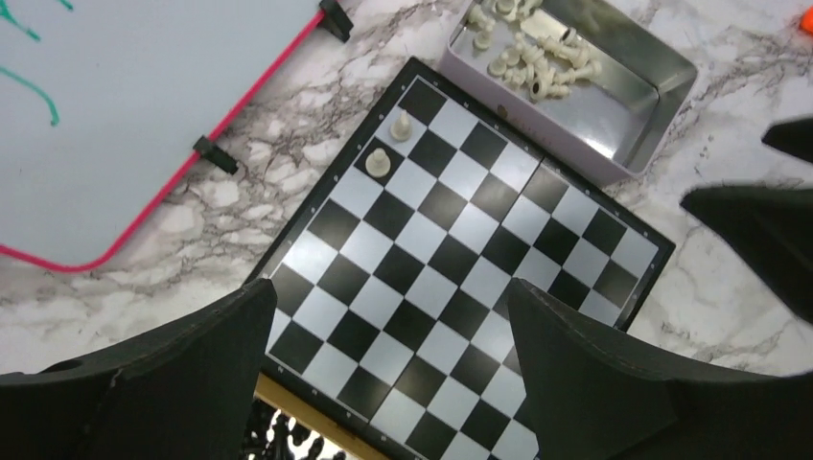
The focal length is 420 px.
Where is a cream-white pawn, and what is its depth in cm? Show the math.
Position in the image: (588, 72)
Edge pixels: (556, 84), (602, 66)
Size in the image = sqrt((602 - 556)^2 + (84 - 66)^2) = 49 px
Real size ≈ 4.2 cm
Distance from the camera = focal length * real size / size in the image = 420 * 4.2 / 49 = 36.0 cm
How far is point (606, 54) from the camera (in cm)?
38.5
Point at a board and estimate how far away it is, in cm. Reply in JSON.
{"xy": [127, 74], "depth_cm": 26.6}
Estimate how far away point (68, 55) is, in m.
0.244
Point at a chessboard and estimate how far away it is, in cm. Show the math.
Position in the image: (405, 243)
Edge pixels: (348, 429), (546, 152)
Size in the image = sqrt((546 - 348)^2 + (429 - 152)^2) = 340 px
Real size ≈ 27.9 cm
Distance from the camera = focal length * real size / size in the image = 420 * 27.9 / 340 = 34.5 cm
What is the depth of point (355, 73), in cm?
36.2
